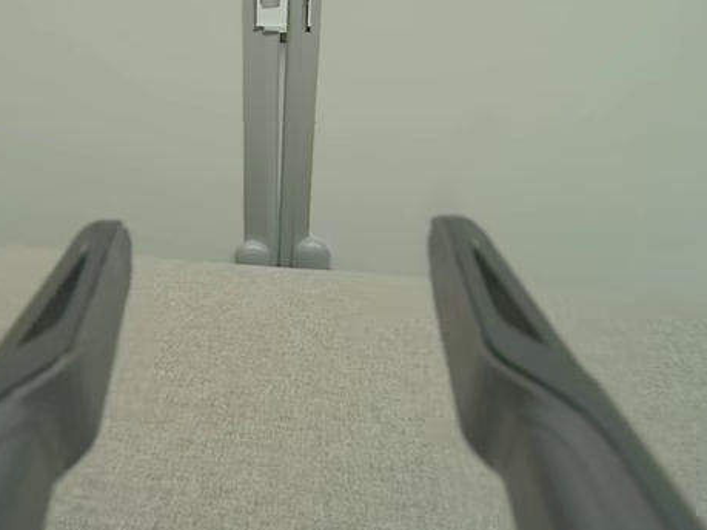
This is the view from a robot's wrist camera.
Query: In terms of distance to the camera, which is greater: point (85, 110) or point (361, 435)? Tell me briefly.
Result: Of point (85, 110) and point (361, 435), the more remote from the camera is point (85, 110).
Query: How far is point (304, 87) from me, looking through this camera? Tell me briefly.
Result: From the lens, point (304, 87) is about 26.8 inches away.
Query: Compared with point (219, 242), is point (556, 432) closer to the camera? Answer yes or no.
Result: yes
Query: Determine whether point (14, 105) is positioned farther from the camera than point (308, 427). Answer yes or no.
Result: yes
Query: Estimate the distance that separates point (85, 110) and point (556, 432). Tell me briefly.
Result: Point (85, 110) and point (556, 432) are 26.6 inches apart.
Query: Give an estimate of the distance between point (14, 105) and point (304, 87). Tell me briefly.
Result: distance from point (14, 105) to point (304, 87) is roughly 10.9 inches
Query: How much is the distance from point (219, 242) to point (361, 435)? Tell me briefly.
Result: As the crow flies, point (219, 242) to point (361, 435) is 17.5 inches.
